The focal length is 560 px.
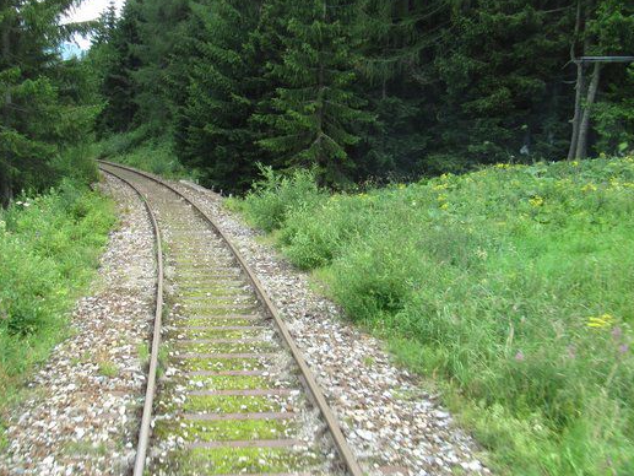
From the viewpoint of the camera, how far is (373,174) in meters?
22.1

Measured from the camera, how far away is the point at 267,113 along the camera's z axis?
21393 mm

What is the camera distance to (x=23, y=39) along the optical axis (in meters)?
15.7

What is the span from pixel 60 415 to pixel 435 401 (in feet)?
12.1

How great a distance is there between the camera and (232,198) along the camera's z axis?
20177mm

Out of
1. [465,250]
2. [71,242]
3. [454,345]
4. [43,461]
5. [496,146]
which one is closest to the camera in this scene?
[43,461]

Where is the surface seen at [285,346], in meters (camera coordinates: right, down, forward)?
(-0.41, 1.35, 6.92)

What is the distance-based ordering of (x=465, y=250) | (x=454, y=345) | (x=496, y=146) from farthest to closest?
(x=496, y=146) > (x=465, y=250) > (x=454, y=345)

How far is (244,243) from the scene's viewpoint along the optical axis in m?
13.3

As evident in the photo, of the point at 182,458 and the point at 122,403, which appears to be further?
the point at 122,403

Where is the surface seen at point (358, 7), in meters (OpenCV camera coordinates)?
(1.45, -8.22, 20.11)

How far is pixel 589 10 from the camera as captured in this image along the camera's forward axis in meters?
19.2

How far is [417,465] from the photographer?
4640 mm

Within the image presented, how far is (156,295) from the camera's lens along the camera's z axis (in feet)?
28.8

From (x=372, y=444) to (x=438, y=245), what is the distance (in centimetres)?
504

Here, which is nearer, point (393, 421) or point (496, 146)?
point (393, 421)

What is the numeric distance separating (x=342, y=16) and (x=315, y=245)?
10519 millimetres

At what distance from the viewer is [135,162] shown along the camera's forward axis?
1509 inches

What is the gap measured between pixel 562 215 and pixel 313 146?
9885 millimetres

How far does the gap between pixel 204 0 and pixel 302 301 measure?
1022 inches

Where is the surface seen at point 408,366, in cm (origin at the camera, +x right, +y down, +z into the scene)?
(105, 149, 661)

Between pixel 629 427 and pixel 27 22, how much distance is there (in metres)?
16.5

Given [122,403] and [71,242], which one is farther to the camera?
[71,242]
